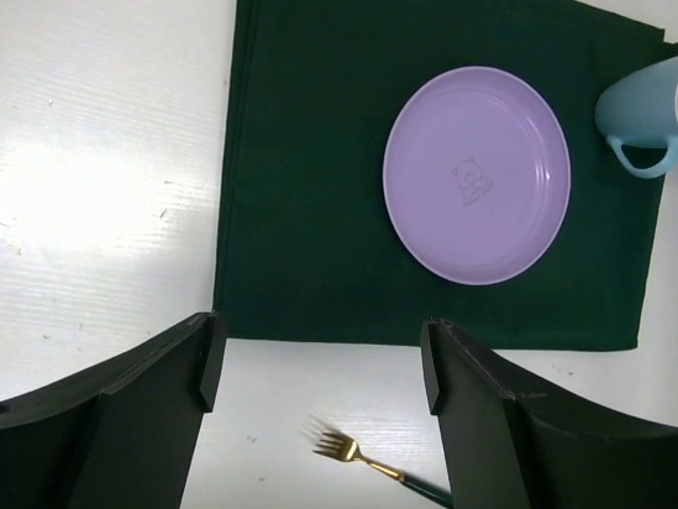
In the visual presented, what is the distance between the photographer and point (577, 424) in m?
0.068

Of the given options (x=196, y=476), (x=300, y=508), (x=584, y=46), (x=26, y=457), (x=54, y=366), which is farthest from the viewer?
(x=584, y=46)

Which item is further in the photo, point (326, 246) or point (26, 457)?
point (326, 246)

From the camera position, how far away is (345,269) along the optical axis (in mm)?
435

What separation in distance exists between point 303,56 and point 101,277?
247 millimetres

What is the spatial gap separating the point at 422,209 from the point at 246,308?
18.5 cm

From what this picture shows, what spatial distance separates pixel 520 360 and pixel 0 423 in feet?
1.683

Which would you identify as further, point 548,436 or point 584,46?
point 584,46

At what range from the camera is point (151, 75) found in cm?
39.0

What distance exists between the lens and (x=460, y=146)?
1.519 feet

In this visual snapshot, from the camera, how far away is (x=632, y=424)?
0.069 m

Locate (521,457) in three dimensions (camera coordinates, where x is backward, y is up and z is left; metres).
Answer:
(-0.073, -0.031, -0.028)

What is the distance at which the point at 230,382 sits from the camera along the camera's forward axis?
0.421 metres

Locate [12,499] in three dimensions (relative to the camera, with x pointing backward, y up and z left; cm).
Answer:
(-6.0, -3.1, 4.1)

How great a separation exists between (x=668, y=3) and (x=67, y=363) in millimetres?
705

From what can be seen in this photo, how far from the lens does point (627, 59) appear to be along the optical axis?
51.8 centimetres

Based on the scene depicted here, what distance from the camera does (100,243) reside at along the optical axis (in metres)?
0.385

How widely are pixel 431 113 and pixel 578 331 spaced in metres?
0.285

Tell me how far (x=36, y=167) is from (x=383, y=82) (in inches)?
11.49

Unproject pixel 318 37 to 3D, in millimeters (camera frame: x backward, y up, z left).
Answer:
(-420, 185, 18)

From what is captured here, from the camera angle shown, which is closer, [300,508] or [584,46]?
[300,508]

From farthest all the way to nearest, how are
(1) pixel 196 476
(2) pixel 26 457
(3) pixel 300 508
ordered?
(3) pixel 300 508 → (1) pixel 196 476 → (2) pixel 26 457

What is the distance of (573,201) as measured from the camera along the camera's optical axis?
50.7cm
